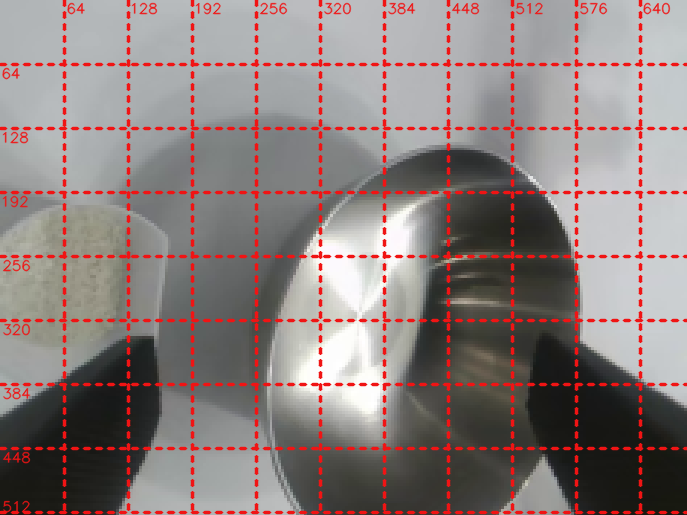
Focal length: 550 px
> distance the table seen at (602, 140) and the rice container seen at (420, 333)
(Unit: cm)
Approximately 24.5 cm.
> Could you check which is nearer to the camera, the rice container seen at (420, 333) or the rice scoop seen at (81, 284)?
The rice scoop.
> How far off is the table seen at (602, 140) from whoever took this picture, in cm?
Approximately 46.5 cm.
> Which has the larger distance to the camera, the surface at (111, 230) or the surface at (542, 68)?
The surface at (542, 68).
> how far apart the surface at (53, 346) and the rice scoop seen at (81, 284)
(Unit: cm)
Approximately 3.5 cm.
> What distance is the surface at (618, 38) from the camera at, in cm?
Approximately 47.4 cm.
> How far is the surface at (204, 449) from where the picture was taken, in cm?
Approximately 31.3 cm.
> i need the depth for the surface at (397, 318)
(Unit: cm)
Approximately 35.3 cm.
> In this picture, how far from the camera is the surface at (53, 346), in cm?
Approximately 26.7 cm.
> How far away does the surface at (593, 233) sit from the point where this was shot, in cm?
Approximately 45.9 cm.
